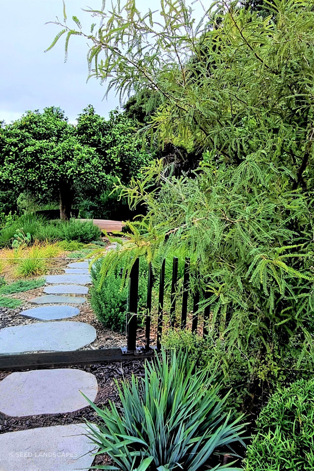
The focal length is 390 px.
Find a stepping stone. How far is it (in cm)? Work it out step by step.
Pixel: (50, 312)
Opposite edges: (19, 314), (79, 311)
Size in pixels = √((79 − 19)² + (314 − 311)²) = 60 px
True size ≈ 61.1 cm
Distance = focal length × true size ÷ size in pixels = 390 × 61.1 ÷ 60 = 397.1 cm
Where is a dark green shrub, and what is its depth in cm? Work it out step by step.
Pixel: (116, 297)
Opposite edges: (104, 326), (143, 260)
Size in pixels = √((143 − 104)² + (326 − 260)²) = 77 px
True size ≈ 71.9 cm
Distance = focal length × true size ÷ size in pixels = 390 × 71.9 ÷ 77 = 364.2 cm
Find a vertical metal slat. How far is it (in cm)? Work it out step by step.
Pixel: (133, 307)
Opposite edges: (131, 350), (137, 258)
Size in pixels = √((137 − 131)² + (350 − 258)²) = 92 px
True size ≈ 70.9 cm
Distance = focal length × true size ÷ size in pixels = 390 × 70.9 ÷ 92 = 300.6 cm
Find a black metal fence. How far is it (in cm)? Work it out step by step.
Pixel: (161, 306)
Opposite edges: (122, 350), (189, 260)
Size in pixels = √((189 − 122)² + (350 − 260)²) = 112 px
True size ≈ 85.1 cm
Distance = focal length × true size ÷ size in pixels = 390 × 85.1 ÷ 112 = 296.3 cm
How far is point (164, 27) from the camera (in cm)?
199.5
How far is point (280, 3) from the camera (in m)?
1.889
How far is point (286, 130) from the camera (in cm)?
195.2
